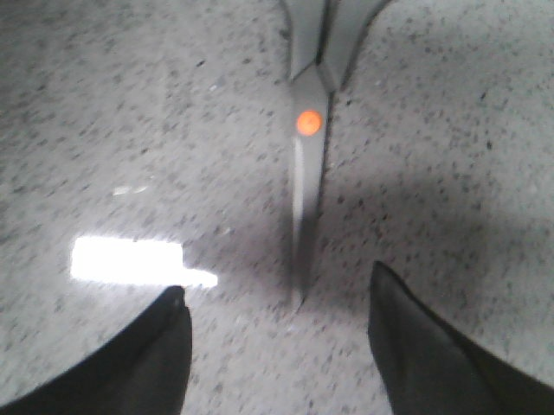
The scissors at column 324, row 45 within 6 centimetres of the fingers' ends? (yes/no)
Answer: no
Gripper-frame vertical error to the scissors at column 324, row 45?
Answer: up by 6.8 centimetres
